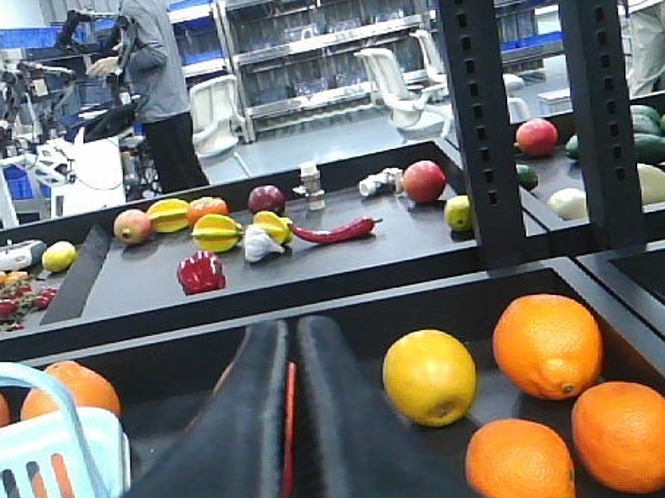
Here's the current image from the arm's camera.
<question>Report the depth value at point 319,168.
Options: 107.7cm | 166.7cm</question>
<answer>166.7cm</answer>
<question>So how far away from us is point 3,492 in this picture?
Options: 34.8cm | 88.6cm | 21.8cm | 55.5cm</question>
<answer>55.5cm</answer>
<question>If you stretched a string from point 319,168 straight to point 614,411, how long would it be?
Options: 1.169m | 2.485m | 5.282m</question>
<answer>1.169m</answer>
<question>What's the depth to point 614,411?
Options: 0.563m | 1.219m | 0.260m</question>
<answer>0.563m</answer>
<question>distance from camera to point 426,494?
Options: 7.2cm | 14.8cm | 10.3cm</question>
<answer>7.2cm</answer>
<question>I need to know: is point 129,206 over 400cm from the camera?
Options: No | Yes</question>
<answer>No</answer>
